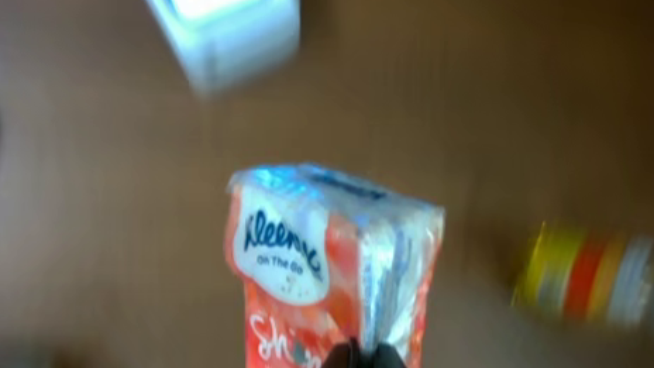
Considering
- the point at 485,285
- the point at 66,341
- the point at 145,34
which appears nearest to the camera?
the point at 66,341

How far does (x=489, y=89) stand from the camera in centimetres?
39.0

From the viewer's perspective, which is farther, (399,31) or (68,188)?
(399,31)

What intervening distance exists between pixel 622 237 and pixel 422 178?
0.204m

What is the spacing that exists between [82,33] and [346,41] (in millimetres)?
193

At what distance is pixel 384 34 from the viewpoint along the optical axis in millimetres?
379

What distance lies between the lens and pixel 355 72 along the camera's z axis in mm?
373

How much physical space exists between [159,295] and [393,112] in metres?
0.228

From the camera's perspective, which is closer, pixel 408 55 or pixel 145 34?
pixel 145 34

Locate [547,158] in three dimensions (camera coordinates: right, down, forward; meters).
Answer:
(0.198, -0.023, 0.394)

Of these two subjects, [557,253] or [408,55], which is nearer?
[557,253]

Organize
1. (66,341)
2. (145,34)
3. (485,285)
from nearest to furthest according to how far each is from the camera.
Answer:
(66,341), (145,34), (485,285)

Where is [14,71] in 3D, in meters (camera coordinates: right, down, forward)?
(-0.216, -0.078, 0.337)

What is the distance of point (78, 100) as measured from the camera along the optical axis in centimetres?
34.1

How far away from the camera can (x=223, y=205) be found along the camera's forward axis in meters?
0.350

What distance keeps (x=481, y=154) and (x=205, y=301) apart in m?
0.252

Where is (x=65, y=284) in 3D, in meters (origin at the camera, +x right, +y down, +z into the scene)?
(-0.181, 0.070, 0.331)

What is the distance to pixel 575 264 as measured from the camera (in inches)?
12.12

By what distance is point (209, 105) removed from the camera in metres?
0.354

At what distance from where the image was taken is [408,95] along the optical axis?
37.8 centimetres

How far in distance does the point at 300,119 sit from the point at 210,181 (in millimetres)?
83

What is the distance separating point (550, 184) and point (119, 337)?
368mm

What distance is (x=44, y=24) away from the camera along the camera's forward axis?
0.342m
